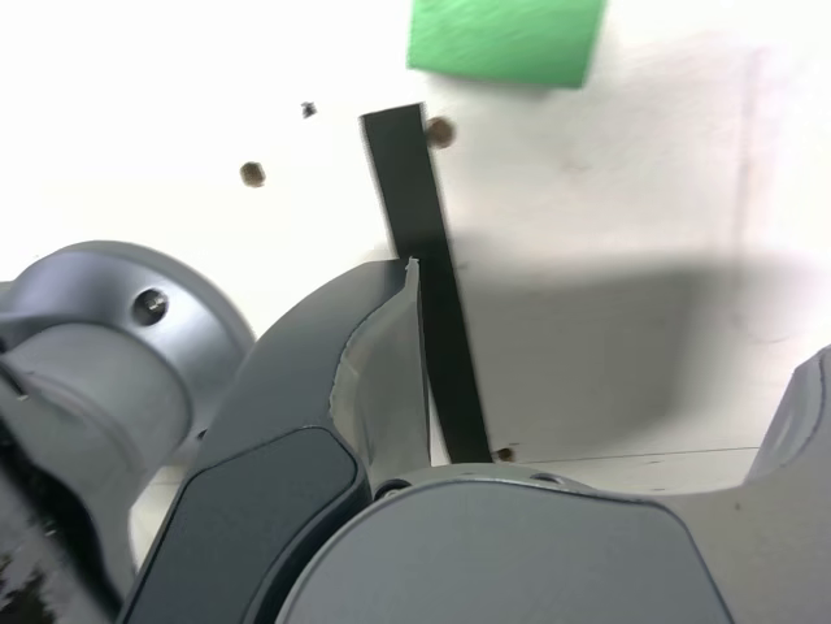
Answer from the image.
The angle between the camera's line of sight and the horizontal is 60°.
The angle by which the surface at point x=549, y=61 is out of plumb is 89°.
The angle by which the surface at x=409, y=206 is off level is 0°.
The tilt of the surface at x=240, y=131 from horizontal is 0°.
